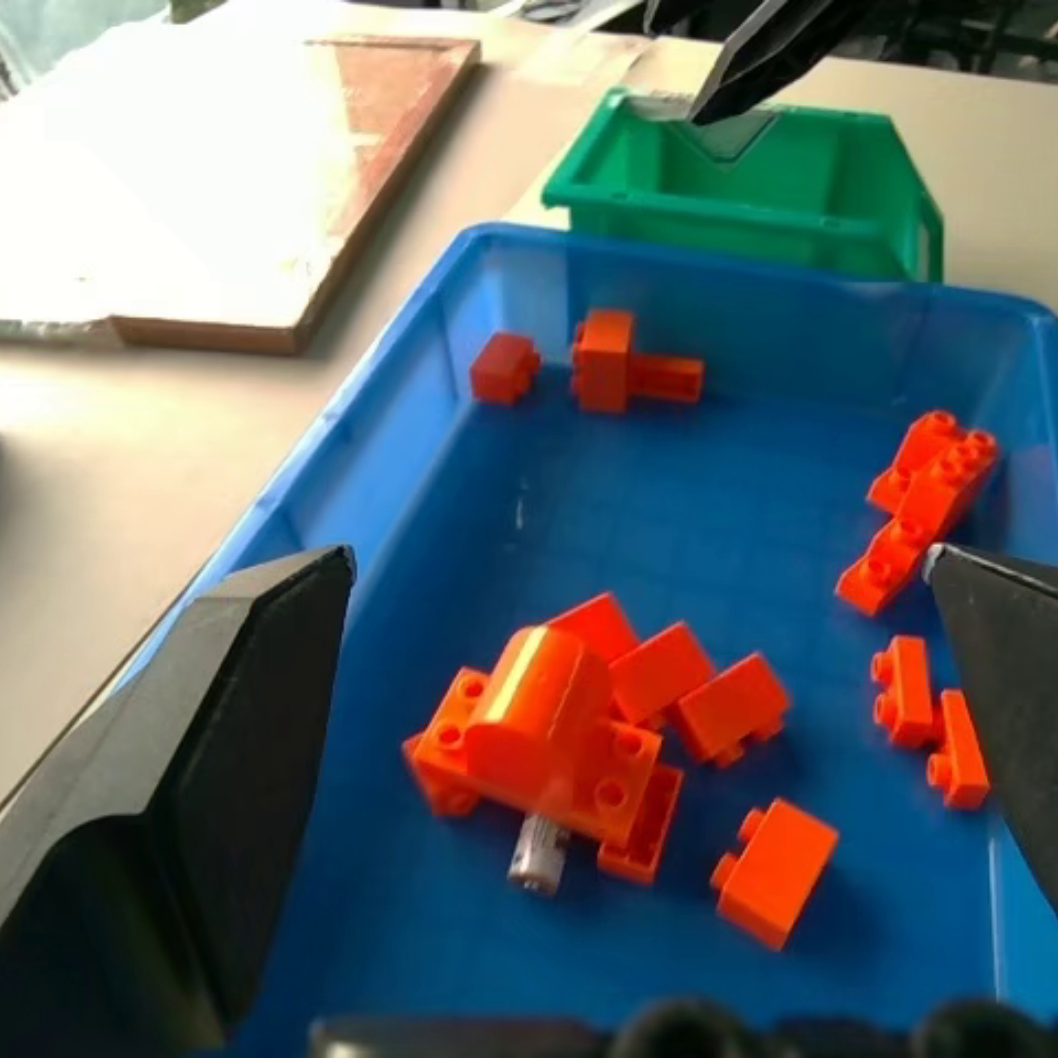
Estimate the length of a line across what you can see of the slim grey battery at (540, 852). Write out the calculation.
Actual span ≈ 1.8 cm
Edges: (530, 890), (550, 820)
Apparent span = √((550 - 530)² + (890 - 820)²) = 73 px
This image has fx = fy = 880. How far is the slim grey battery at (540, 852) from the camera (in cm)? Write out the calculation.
Distance = focal length · actual span / apparent span = 880 · 1.8 / 73 = 21.7 cm
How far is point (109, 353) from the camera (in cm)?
40.1
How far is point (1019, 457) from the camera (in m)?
0.289
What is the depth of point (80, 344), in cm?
40.2
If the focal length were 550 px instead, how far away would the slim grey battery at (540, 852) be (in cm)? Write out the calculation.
Distance = focal length · actual span / apparent span = 550 · 1.8 / 73 = 13.6 cm
